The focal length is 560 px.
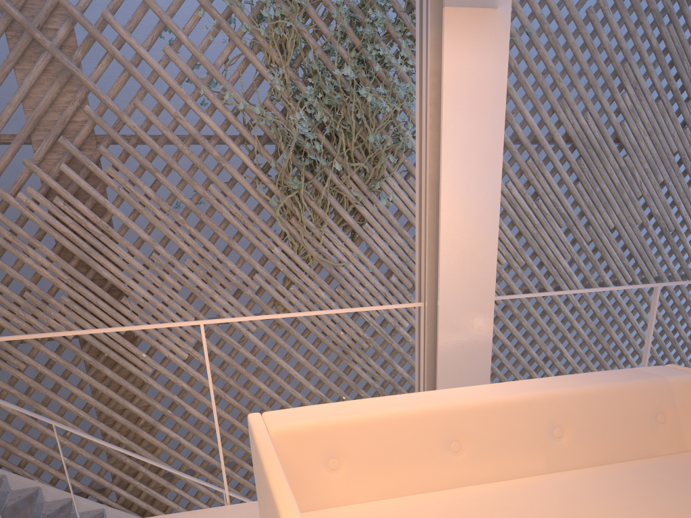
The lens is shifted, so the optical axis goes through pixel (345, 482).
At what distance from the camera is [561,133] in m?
4.16

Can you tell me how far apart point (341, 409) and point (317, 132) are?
2.07 meters

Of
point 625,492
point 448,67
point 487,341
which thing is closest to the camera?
point 625,492

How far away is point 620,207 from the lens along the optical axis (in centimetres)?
325

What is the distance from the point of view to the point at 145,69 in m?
3.41

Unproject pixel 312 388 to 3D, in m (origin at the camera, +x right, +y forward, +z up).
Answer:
(-0.18, 2.97, 0.50)

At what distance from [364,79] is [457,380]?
1887 millimetres

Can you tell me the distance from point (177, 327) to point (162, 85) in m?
1.96

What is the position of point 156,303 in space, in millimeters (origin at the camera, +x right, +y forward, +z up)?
(-868, 2556, 824)

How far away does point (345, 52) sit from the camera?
2.46 metres

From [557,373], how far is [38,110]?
305 centimetres

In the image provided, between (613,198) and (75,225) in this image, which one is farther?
(613,198)

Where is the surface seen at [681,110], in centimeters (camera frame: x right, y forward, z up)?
(191, 317, 212)

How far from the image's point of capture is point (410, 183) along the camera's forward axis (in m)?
2.77

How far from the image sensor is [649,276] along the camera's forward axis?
3.49m

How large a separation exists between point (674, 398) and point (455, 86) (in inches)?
31.8

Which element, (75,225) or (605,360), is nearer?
(75,225)

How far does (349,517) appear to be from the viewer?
96 cm

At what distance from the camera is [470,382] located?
1454mm

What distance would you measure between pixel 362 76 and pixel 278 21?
16.9 inches

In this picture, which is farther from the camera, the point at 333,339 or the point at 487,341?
the point at 333,339

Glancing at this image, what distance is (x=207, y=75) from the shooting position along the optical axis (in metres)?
2.36

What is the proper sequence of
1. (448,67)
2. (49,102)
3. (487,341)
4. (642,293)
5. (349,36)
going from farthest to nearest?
(642,293), (349,36), (49,102), (487,341), (448,67)
